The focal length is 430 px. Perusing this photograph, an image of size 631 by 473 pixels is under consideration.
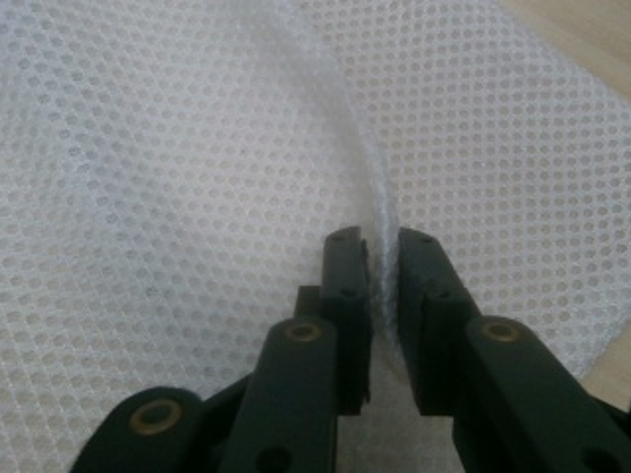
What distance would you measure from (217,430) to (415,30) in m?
0.137

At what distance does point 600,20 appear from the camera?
144 mm

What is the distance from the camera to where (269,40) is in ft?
0.429

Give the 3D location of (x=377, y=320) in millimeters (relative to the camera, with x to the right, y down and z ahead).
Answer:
(14, 19, 97)

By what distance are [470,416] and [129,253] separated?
90 mm

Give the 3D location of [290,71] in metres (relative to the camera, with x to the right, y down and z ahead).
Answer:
(-0.007, -0.049, 0.127)

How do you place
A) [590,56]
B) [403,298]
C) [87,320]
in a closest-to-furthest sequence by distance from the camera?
[403,298] < [87,320] < [590,56]

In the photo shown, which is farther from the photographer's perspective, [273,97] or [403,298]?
[273,97]

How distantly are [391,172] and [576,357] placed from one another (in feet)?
0.222

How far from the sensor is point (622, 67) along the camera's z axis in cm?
14.0

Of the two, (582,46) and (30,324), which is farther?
(582,46)

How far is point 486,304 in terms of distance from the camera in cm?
10.8

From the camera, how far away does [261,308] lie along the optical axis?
10.5cm

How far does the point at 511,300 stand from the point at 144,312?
9.1 cm

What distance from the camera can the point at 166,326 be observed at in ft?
0.345

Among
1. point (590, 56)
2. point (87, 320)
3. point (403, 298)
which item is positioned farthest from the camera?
point (590, 56)

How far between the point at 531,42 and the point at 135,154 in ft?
0.436

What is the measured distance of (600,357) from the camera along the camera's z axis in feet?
0.364

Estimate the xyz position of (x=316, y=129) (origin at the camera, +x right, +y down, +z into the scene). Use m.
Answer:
(0.000, -0.031, 0.122)

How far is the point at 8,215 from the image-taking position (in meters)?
0.121

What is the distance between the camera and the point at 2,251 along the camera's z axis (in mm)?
117

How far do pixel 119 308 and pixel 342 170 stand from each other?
0.218 ft

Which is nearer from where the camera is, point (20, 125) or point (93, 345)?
point (93, 345)
